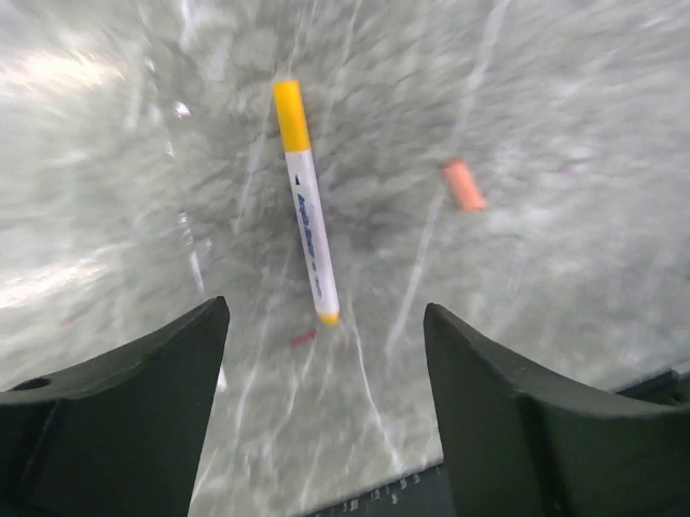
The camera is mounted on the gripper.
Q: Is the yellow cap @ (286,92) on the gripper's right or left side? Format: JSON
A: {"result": "left"}
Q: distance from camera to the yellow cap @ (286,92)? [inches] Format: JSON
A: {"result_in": 7.3}
